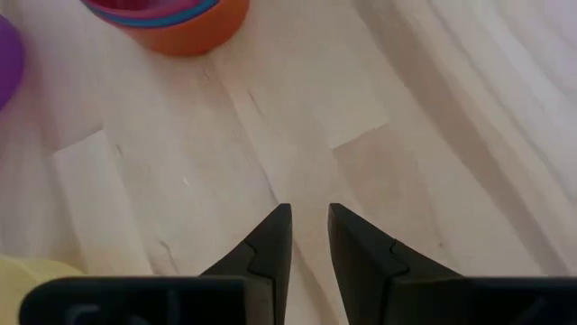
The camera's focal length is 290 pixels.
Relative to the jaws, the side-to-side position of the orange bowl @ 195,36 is 7.0 cm to the left.
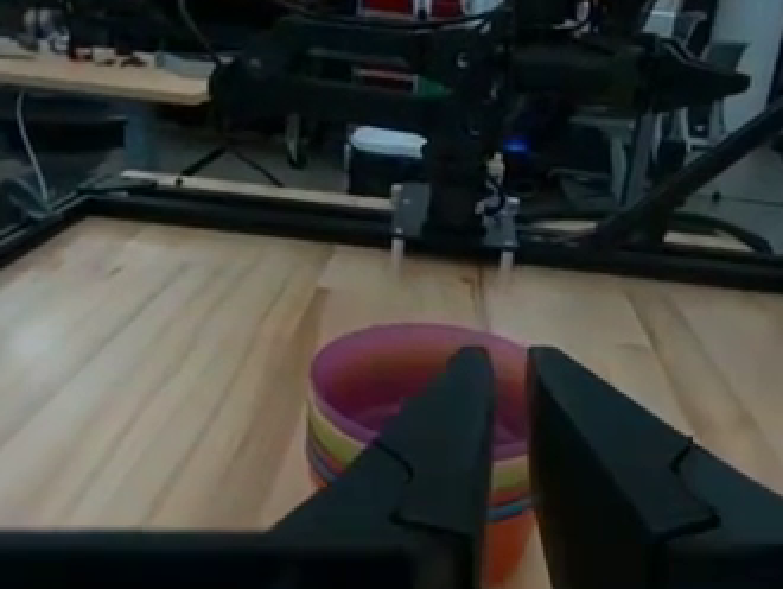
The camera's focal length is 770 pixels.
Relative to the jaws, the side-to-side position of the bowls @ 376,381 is 4.9 cm to the left.
